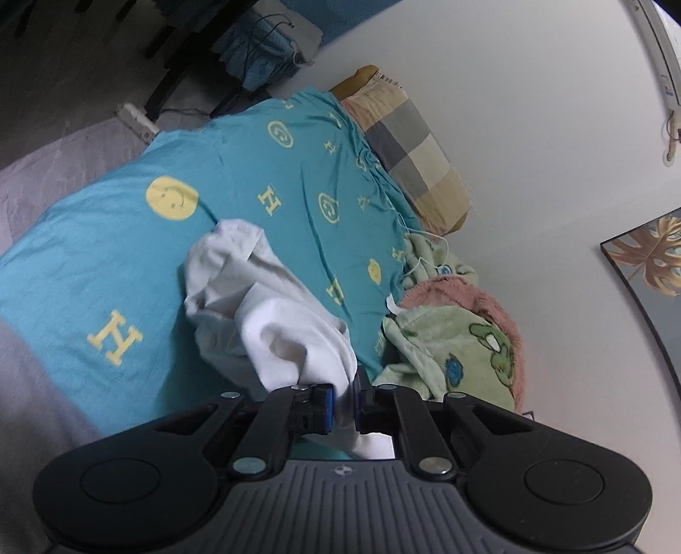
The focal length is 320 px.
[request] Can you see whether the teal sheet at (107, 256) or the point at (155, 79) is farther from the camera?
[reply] point at (155, 79)
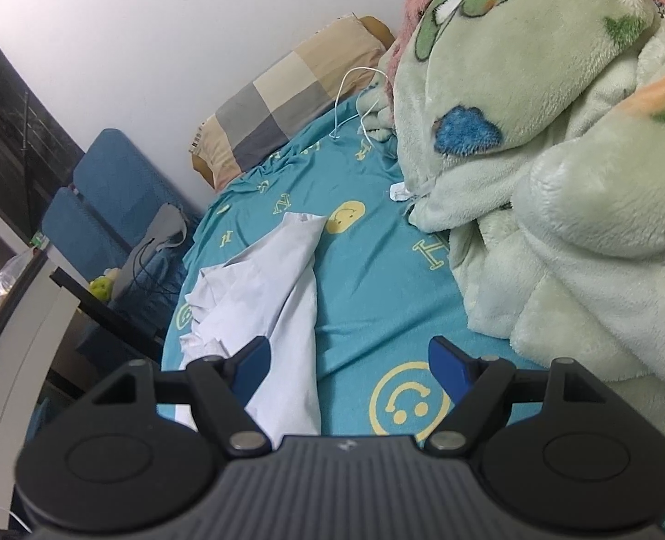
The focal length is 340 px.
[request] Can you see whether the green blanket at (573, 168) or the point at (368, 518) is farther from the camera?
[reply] green blanket at (573, 168)
